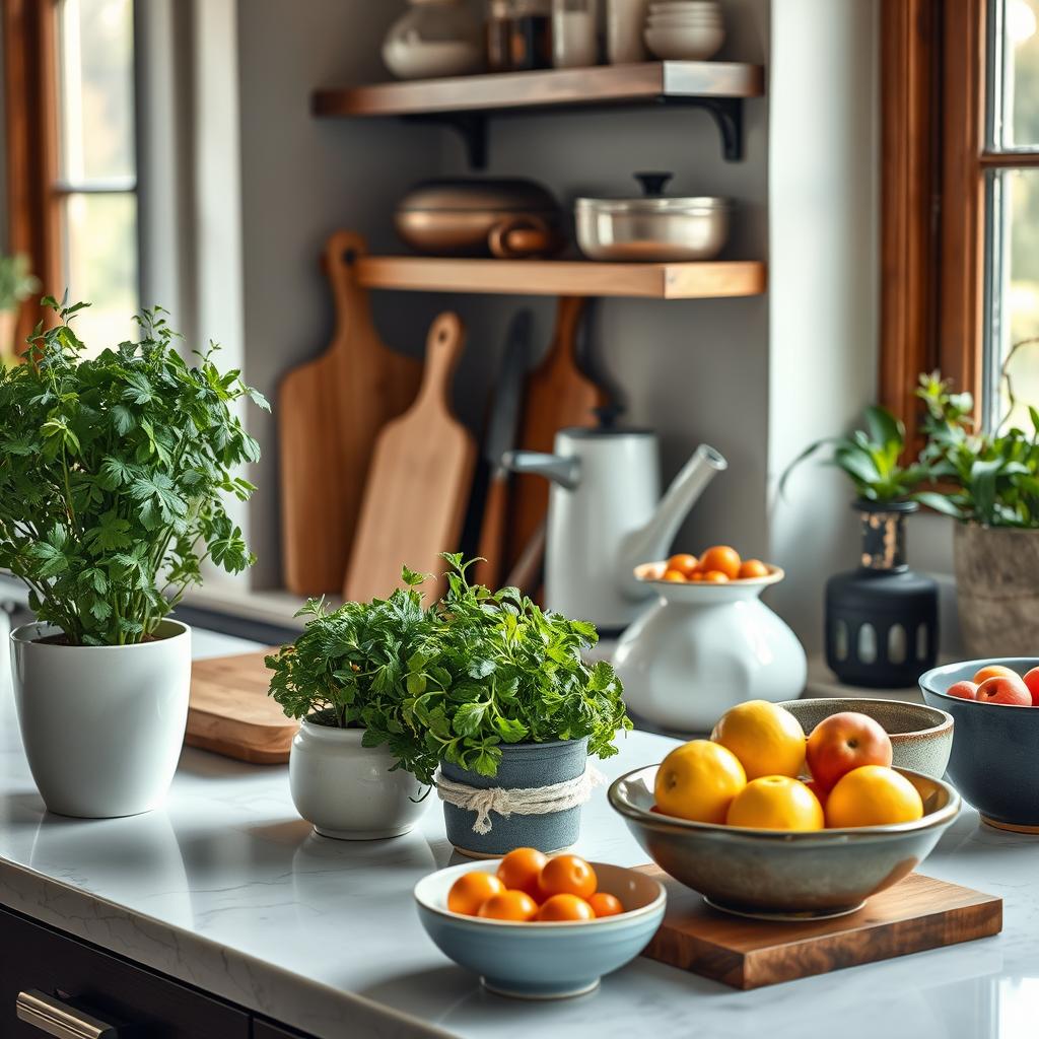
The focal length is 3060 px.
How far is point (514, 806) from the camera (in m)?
2.35
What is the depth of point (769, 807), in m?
2.15
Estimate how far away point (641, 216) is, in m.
3.50
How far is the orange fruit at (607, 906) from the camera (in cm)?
209.6
